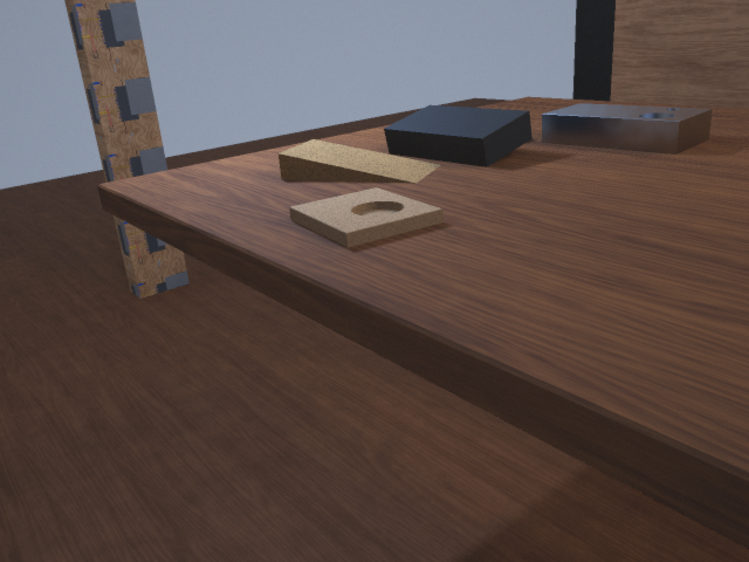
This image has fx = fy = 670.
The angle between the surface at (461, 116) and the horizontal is 11°.
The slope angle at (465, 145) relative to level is 79°.
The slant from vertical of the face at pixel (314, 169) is 0°.
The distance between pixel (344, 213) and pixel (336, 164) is 16cm.
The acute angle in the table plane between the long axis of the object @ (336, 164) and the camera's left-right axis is 23°.
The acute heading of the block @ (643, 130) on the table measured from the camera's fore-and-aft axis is 43°.
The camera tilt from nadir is 68°.
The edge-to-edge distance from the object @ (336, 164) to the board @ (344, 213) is 6cm.
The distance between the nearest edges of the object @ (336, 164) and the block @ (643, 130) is 14cm.
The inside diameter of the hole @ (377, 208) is 4cm.
